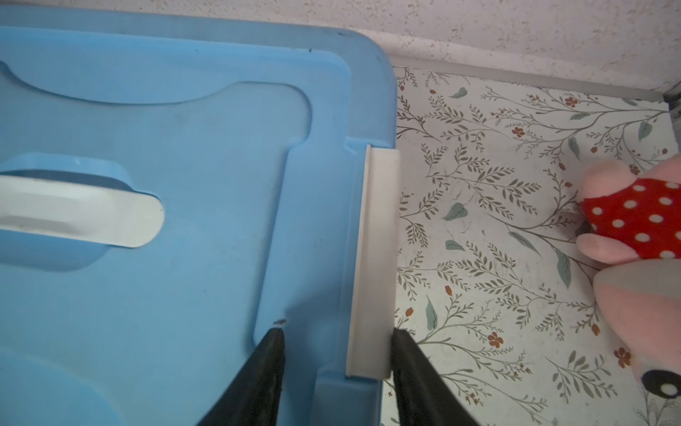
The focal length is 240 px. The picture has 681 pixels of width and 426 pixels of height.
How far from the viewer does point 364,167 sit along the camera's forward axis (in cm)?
11.7

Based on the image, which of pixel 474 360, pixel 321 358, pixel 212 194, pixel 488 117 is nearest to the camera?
pixel 321 358

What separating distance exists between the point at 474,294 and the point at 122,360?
297 mm

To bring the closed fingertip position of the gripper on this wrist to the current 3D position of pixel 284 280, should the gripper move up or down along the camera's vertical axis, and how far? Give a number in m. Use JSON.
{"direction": "up", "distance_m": 0.021}

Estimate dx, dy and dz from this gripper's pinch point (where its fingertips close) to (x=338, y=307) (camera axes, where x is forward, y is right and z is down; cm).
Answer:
(0.5, 0.1, -1.1)

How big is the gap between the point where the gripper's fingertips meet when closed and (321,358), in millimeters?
8

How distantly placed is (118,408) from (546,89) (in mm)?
510

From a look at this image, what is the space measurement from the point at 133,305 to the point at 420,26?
1.431ft

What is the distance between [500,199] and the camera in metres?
0.30

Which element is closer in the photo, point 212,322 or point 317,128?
point 212,322

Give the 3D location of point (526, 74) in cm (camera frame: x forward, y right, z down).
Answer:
(36.5, 29.0, -19.2)

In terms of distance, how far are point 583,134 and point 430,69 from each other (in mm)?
221

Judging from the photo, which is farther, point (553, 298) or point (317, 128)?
point (553, 298)

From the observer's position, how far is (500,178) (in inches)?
11.99

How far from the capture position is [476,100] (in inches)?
13.30

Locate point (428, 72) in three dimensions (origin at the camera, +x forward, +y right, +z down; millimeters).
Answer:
(353, 134, -187)

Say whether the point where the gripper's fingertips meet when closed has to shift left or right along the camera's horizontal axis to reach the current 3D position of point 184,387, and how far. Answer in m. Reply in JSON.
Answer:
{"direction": "left", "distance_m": 0.059}

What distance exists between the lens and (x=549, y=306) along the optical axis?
261 mm

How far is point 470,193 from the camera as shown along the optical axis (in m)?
0.30

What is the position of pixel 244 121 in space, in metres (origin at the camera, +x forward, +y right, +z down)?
(0.126, -0.050, -0.042)

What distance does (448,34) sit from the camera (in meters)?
0.35

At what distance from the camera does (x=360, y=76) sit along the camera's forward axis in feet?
0.42

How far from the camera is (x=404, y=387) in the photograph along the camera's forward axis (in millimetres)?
79

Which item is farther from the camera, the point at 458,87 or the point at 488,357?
the point at 458,87

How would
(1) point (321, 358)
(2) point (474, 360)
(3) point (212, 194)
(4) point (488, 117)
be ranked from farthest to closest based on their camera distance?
(4) point (488, 117), (2) point (474, 360), (3) point (212, 194), (1) point (321, 358)

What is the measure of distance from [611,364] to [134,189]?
0.43 meters

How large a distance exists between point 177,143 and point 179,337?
0.09 meters
